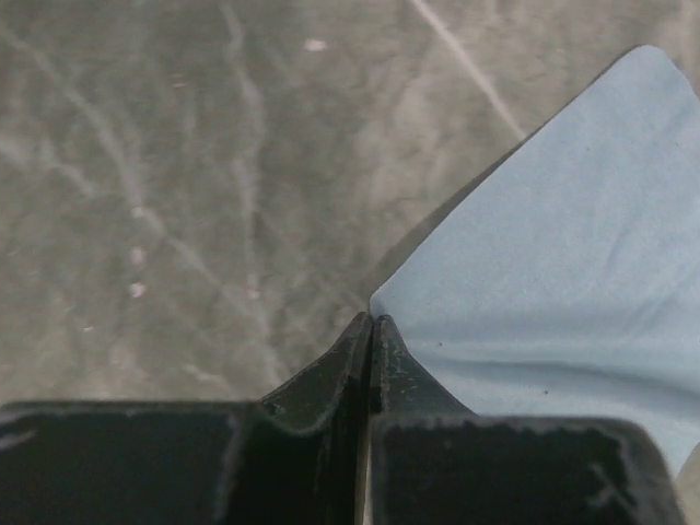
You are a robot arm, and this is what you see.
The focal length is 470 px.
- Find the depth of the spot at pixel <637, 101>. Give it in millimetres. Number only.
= 146
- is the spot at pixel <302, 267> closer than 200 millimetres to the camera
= yes
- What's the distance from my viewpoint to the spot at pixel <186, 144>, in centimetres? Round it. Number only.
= 15
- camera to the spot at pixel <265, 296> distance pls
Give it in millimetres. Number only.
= 153
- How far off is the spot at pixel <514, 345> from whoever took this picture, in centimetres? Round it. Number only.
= 15
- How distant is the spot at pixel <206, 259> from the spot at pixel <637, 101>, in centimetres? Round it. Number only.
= 15
